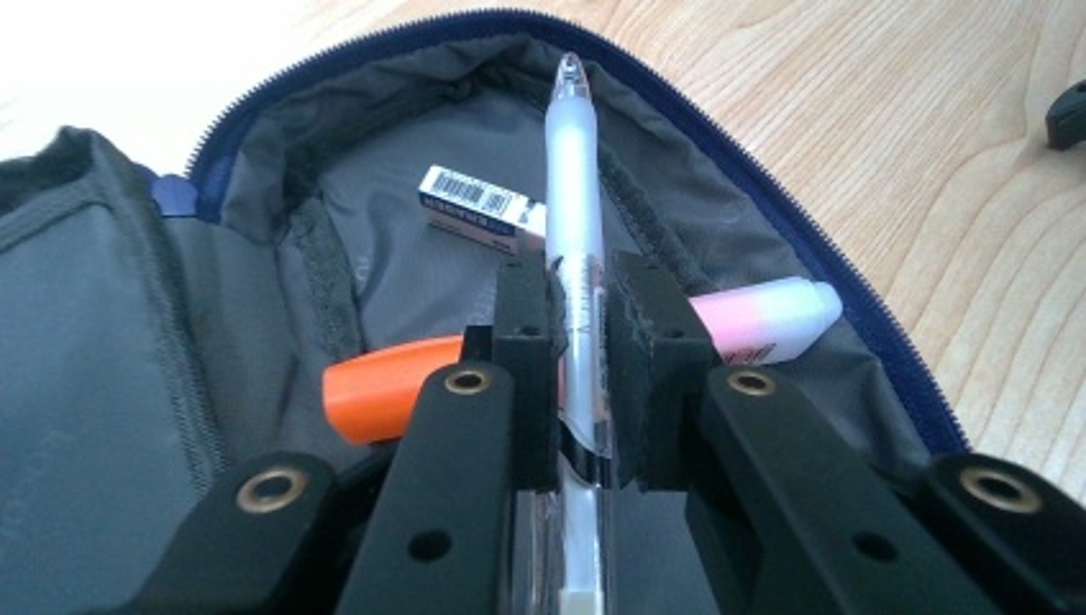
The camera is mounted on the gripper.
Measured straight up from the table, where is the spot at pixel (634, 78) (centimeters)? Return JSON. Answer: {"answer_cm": 3.0}
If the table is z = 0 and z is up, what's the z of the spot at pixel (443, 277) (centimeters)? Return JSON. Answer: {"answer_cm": 0.0}
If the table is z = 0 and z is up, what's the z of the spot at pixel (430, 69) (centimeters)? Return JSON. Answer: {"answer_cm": 2.3}
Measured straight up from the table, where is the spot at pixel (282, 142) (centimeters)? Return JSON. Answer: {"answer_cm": 1.5}
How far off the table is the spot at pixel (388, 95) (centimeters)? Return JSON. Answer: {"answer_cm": 1.5}
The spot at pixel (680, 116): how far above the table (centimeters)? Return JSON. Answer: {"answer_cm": 2.7}
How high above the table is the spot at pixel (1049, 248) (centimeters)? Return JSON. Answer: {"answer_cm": 0.0}
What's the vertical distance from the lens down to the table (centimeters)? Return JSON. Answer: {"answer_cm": 14.7}
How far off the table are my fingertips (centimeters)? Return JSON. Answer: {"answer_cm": 4.6}
